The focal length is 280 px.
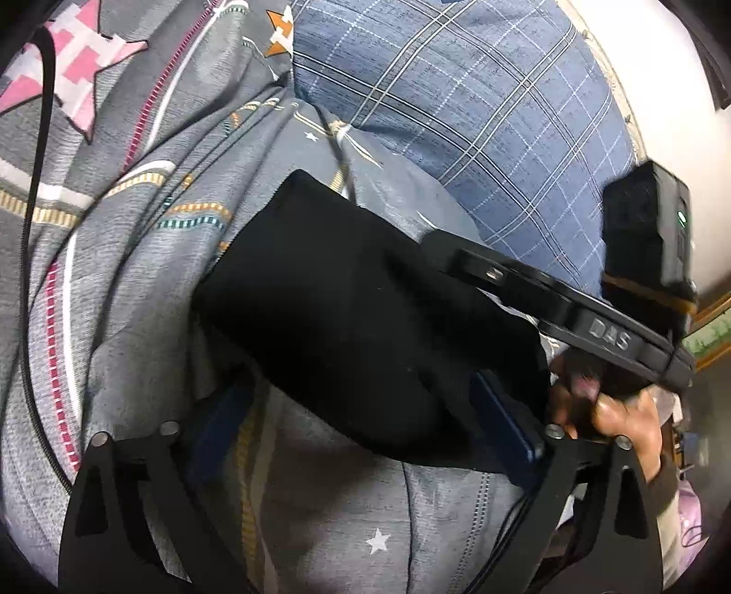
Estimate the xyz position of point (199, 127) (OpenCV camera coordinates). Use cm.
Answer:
(-11.1, -11.6, 14.0)

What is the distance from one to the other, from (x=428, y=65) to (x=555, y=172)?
0.948 feet

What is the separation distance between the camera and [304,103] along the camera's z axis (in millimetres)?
291

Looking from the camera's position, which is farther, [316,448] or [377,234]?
[377,234]

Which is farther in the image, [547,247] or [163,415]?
[547,247]

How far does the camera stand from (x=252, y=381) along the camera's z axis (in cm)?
10.5

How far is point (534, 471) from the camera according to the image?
60mm

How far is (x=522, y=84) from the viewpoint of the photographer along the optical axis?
0.279 meters

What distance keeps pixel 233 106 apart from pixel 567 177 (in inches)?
20.85

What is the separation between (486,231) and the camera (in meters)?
0.463

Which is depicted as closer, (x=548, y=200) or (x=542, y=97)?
(x=542, y=97)

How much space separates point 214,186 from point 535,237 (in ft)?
1.742

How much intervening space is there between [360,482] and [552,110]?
0.539 metres

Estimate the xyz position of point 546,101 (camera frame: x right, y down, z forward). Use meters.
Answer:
(0.296, -0.315, 0.293)

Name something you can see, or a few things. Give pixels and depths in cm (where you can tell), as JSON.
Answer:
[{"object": "black pants", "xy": [346, 311]}, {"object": "grey patterned bedsheet", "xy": [137, 191], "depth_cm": 9.8}, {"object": "black cable", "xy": [25, 251]}, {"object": "blue plaid pillow", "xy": [480, 119], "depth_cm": 31.9}]

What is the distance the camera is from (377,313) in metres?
0.149

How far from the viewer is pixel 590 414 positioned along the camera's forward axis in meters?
0.117

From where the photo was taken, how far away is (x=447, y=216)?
0.339 meters
